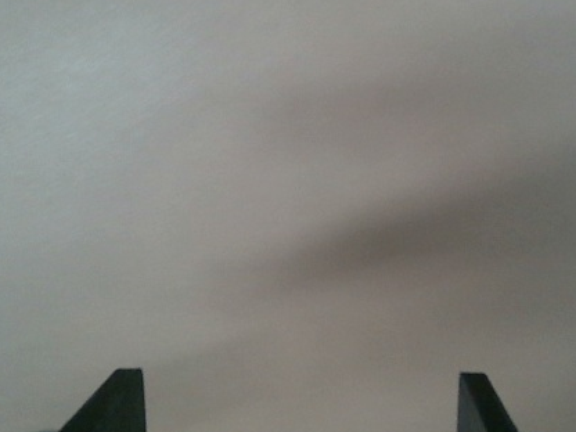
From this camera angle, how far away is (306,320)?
28.3 centimetres

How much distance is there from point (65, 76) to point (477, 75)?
0.637ft

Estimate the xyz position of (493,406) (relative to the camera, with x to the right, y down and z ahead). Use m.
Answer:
(0.049, 0.045, 0.125)

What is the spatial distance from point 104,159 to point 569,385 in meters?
0.27

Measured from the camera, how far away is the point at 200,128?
26.1cm

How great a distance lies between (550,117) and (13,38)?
25.7 centimetres

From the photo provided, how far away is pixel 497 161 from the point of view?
255 mm

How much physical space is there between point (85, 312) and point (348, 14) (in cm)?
20.0

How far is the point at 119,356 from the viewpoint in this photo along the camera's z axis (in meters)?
0.29

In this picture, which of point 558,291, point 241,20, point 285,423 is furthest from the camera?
point 285,423

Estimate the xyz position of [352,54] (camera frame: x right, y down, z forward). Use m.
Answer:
(0.030, -0.076, 0.247)

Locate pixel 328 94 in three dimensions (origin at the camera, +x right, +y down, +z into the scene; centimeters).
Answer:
(2.0, -5.8, 25.2)

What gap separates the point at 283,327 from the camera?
285 mm

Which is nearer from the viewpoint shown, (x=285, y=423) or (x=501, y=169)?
(x=501, y=169)

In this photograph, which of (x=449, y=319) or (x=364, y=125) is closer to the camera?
(x=364, y=125)

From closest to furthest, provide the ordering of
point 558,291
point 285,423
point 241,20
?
point 241,20 < point 558,291 < point 285,423

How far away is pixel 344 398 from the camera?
0.29 m

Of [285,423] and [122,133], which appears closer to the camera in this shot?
[122,133]

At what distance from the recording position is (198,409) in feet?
0.99

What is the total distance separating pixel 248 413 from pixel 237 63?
7.29 inches

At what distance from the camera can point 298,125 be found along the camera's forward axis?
10.12 inches

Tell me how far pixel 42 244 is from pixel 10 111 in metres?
0.07

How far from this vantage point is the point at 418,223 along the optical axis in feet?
0.87
